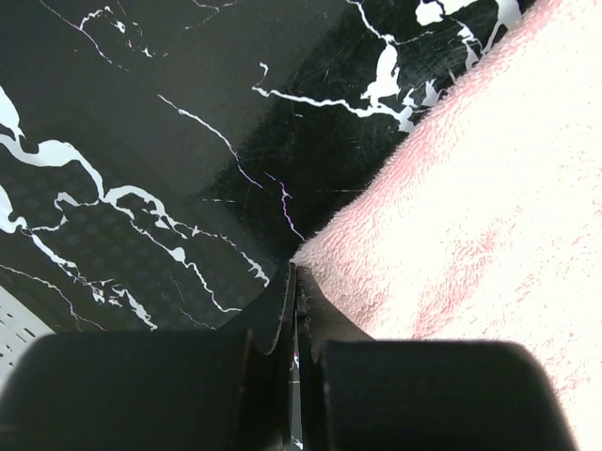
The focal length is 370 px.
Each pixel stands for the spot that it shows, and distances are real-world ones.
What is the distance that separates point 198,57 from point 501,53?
10.3 cm

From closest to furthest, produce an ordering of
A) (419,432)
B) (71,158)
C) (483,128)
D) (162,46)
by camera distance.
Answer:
(419,432)
(483,128)
(162,46)
(71,158)

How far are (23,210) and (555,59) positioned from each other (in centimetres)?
22.3

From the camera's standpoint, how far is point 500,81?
0.366ft

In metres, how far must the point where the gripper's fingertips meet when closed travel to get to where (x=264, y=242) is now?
0.020

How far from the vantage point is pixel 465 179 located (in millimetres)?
123

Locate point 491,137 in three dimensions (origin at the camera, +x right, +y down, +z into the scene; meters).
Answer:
(0.061, -0.029, 0.117)

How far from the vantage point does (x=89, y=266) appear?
0.578 feet

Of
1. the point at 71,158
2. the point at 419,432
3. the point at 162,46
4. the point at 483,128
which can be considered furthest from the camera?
the point at 71,158

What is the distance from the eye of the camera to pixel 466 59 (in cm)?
12.0

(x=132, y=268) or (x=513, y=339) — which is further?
(x=132, y=268)

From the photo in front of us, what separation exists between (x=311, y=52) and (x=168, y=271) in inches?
4.40

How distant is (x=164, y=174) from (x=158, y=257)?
0.040 meters

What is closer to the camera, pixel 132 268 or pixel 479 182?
pixel 479 182

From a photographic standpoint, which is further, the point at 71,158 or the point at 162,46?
the point at 71,158

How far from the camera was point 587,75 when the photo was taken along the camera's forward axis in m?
0.109

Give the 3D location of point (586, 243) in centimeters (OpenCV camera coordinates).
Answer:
(9.8, 0.5, 12.5)

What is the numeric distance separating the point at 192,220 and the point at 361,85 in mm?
88

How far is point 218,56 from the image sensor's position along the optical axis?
0.134 meters

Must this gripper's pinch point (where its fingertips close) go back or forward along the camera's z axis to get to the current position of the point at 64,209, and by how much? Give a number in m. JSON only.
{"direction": "forward", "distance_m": 0.019}

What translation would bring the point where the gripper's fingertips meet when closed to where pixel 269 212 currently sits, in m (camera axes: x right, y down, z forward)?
(-0.012, -0.026, 0.001)

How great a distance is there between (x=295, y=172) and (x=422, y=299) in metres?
0.069

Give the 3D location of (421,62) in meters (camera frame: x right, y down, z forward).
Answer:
(0.040, -0.056, 0.123)

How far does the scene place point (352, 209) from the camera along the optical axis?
0.134 meters

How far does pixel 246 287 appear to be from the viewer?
16.4 cm

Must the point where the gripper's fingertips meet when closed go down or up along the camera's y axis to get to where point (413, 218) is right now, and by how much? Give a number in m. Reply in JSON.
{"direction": "up", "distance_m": 0.023}

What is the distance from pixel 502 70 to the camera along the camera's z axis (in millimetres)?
111
